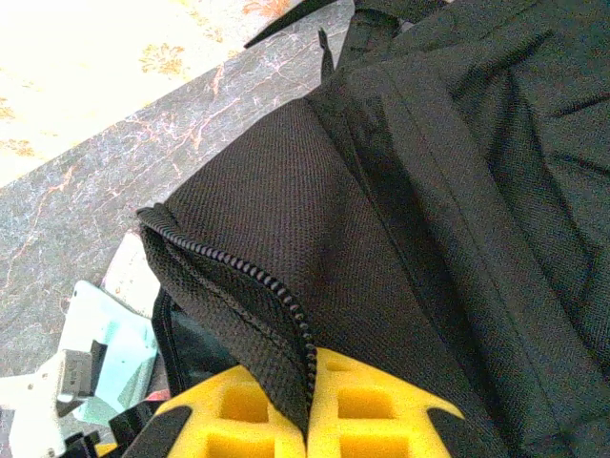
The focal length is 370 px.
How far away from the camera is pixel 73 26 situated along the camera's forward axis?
36.1cm

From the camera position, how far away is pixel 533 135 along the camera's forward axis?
209 millimetres

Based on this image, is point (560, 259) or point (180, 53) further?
point (180, 53)

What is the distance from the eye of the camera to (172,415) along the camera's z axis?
0.061 m

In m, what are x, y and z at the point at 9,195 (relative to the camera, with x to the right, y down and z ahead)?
(-0.468, -0.048, 0.576)

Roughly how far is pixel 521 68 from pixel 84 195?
0.508 m

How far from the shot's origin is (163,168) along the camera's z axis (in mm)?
436

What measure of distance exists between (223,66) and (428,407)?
438 millimetres

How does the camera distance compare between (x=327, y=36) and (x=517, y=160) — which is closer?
(x=517, y=160)

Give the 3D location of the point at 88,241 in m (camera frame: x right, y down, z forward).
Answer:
(-0.280, 0.020, 0.469)

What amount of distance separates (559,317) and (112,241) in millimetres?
451

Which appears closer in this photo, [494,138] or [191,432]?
[191,432]

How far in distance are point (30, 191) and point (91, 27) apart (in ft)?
1.012

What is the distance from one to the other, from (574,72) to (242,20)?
0.313 metres

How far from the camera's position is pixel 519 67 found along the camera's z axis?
0.714ft

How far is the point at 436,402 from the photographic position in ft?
0.215

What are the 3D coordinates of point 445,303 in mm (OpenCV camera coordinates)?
(68, 39, 184)

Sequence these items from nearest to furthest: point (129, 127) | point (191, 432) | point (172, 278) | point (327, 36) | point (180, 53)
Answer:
point (191, 432)
point (172, 278)
point (327, 36)
point (180, 53)
point (129, 127)

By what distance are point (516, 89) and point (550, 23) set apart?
4.0cm

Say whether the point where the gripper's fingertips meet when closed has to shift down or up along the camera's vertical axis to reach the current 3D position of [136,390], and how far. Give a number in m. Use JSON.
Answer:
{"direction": "down", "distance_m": 0.131}

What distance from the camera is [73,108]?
46.8 centimetres

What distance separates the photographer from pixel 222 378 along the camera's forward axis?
2.89 inches

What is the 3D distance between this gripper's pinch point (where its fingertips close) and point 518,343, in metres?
0.116

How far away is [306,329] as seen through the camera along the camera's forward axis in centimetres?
7.7

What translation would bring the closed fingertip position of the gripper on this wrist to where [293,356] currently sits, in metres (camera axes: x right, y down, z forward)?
(-0.003, -0.010, -0.021)

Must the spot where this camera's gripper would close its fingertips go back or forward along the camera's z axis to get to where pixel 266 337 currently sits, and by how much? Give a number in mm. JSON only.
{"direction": "back", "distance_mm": 19}

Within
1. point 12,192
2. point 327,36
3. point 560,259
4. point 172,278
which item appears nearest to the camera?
point 172,278
